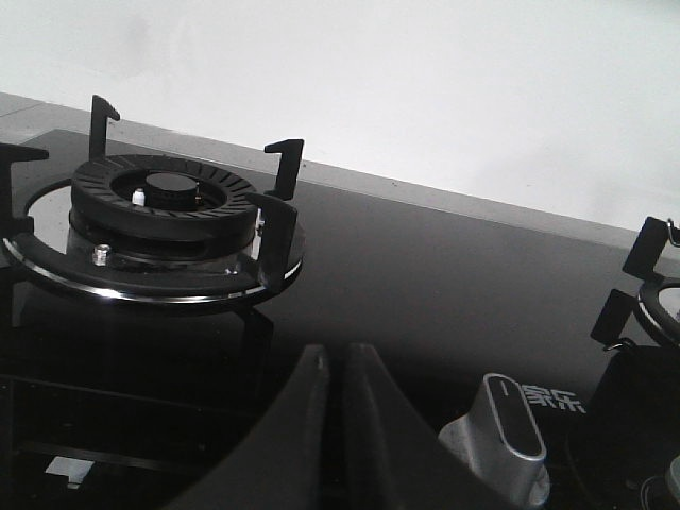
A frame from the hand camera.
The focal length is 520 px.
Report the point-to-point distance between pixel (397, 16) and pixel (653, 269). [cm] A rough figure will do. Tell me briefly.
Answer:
33 cm
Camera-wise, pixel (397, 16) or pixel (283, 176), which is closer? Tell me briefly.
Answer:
Pixel (283, 176).
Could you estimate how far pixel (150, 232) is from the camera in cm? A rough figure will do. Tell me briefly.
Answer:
Approximately 28 cm.
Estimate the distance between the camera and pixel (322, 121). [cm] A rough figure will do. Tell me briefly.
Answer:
Looks like 58 cm.
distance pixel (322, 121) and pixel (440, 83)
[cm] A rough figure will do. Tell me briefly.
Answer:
Just about 13 cm.
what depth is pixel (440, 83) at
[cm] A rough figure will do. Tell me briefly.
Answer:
Roughly 56 cm.
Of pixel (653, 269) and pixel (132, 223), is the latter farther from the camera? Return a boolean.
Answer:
False
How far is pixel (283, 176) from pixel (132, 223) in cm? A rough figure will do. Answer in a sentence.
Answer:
The distance is about 14 cm.
